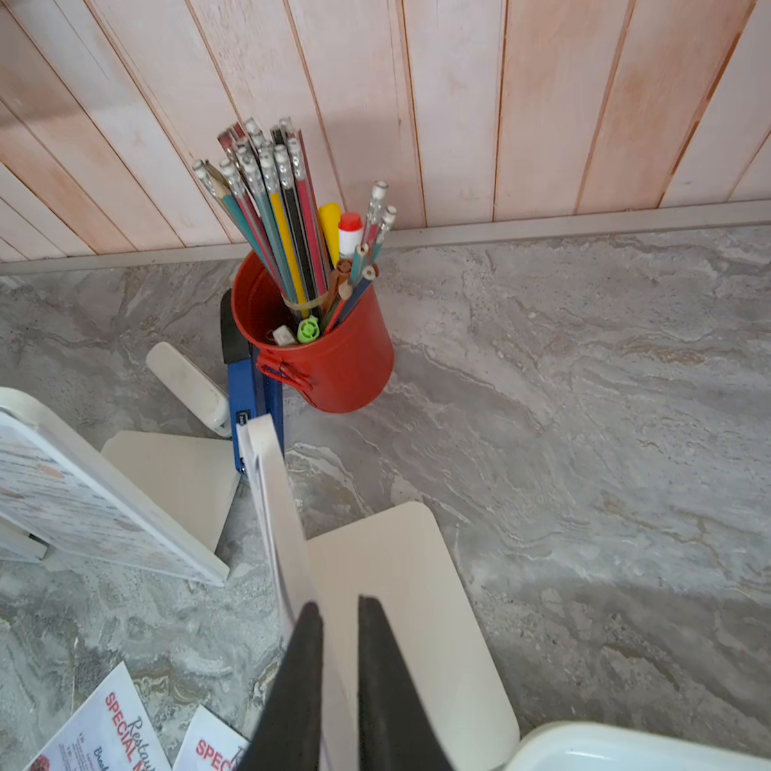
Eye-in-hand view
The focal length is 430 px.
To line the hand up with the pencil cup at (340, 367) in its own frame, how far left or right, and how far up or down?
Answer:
left by 0.5 cm, down by 3.8 cm
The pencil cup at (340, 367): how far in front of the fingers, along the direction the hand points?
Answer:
about 20.9 cm
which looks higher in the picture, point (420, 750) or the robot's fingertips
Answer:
the robot's fingertips
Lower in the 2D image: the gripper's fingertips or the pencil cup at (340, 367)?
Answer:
the gripper's fingertips
